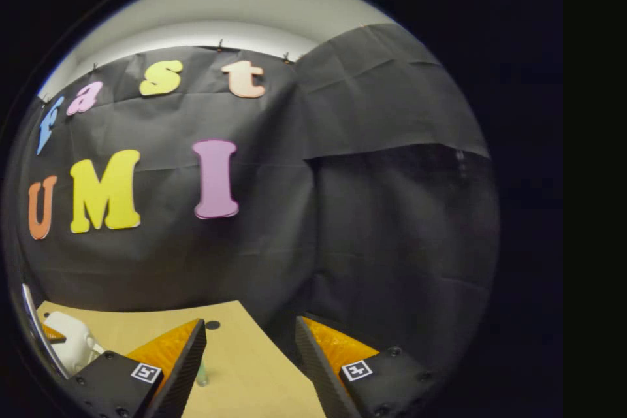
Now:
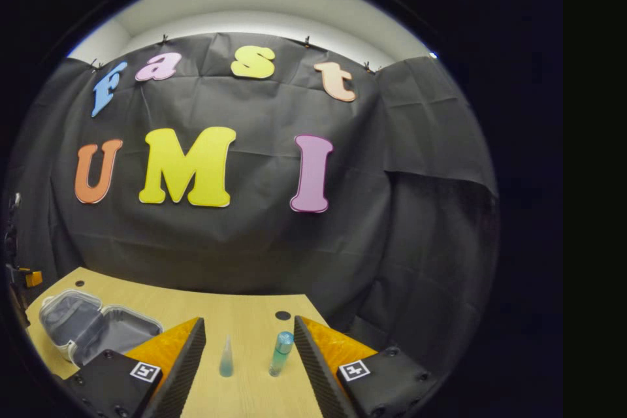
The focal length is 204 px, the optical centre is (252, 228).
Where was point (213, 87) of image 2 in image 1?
[124, 111]
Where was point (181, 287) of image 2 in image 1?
[122, 309]
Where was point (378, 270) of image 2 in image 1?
[318, 262]
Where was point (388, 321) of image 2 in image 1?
[344, 313]
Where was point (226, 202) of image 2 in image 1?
[137, 222]
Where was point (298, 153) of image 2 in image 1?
[197, 160]
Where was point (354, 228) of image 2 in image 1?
[278, 226]
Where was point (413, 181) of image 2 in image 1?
[339, 162]
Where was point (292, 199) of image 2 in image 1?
[197, 208]
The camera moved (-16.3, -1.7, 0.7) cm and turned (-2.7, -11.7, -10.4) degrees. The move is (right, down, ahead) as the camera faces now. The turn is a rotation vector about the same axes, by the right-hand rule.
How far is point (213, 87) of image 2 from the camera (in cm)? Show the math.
Match in image 1: (124, 111)
Lens distortion: too large to triangulate
Estimated depth: about 66.7 cm
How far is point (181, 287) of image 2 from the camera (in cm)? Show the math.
Match in image 1: (122, 309)
Lens distortion: too large to triangulate
Estimated depth: about 77.4 cm
